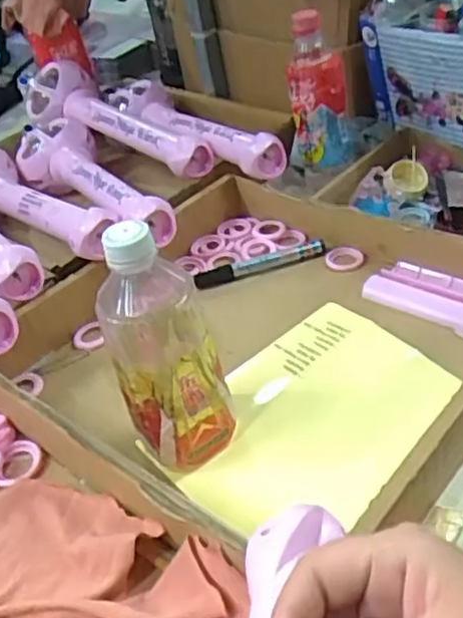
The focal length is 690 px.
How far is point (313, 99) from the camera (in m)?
0.729
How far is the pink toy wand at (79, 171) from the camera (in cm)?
78.6
